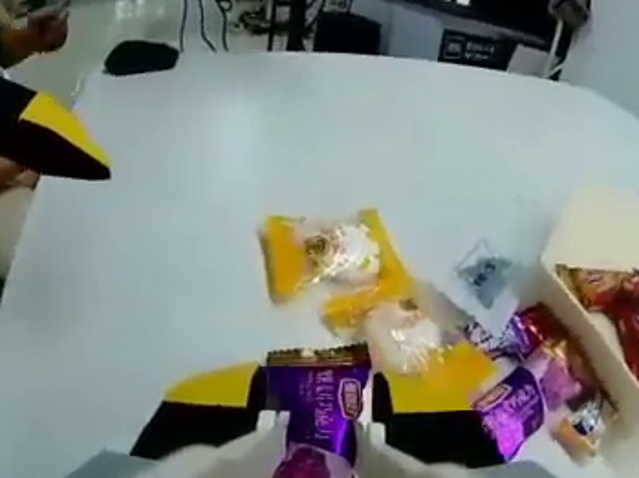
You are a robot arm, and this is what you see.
the point at [119, 163] depth value ... 10.1 inches
distance the point at [524, 112] to the point at [119, 163] ... 21.1 inches
the point at [251, 334] depth ... 6.8 inches
the point at [524, 112] vs the point at [189, 312] farther ... the point at [524, 112]
depth reading for the point at [21, 259] ... 6.8 inches
the point at [119, 396] camera range ... 5.3 inches
